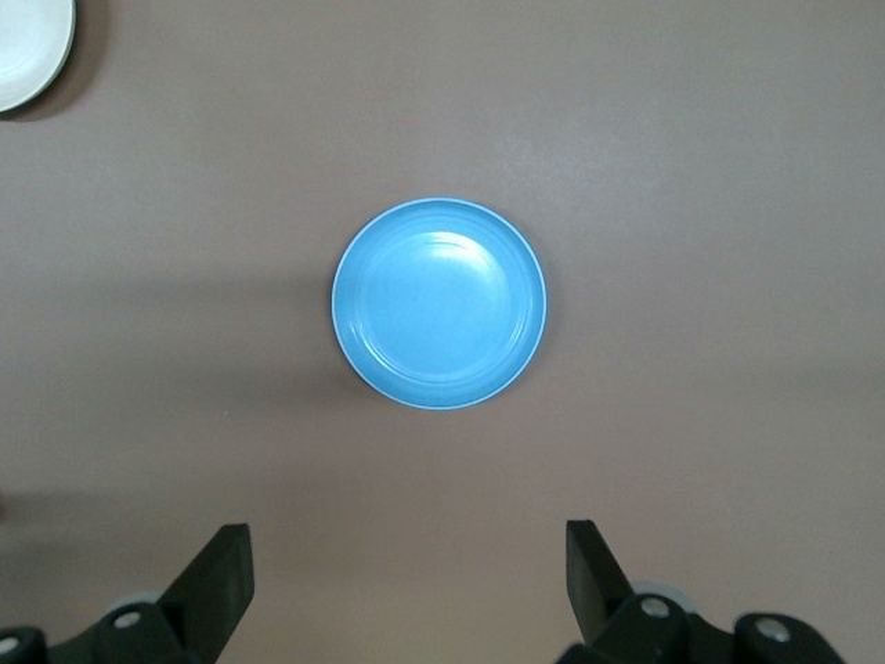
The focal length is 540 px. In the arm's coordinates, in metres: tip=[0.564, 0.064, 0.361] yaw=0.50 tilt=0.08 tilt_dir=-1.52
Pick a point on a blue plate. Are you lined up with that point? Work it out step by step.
Blue plate: pixel (439, 306)
Going straight down, the gripper lands at: (443, 326)
Gap right in the image ≈ -0.005 m
Gap up in the image ≈ 0.019 m
Image right, in the arm's axes = (cos(yaw), sin(yaw)) = (cos(0.50), sin(0.50)) = (0.878, 0.479)
Image up, in the arm's axes = (-sin(yaw), cos(yaw)) = (-0.479, 0.878)
Move = gap right * image right + gap up * image up = -0.005 * (0.878, 0.479) + 0.019 * (-0.479, 0.878) = (-0.013, 0.014) m
Target = tip + move = (0.564, 0.064) + (-0.013, 0.014) = (0.551, 0.078) m
Distance to move = sqrt((-0.013)^2 + 0.014^2) = 0.019 m
Lined up (within 0.02 m)? 0.019 < 0.02, so yes
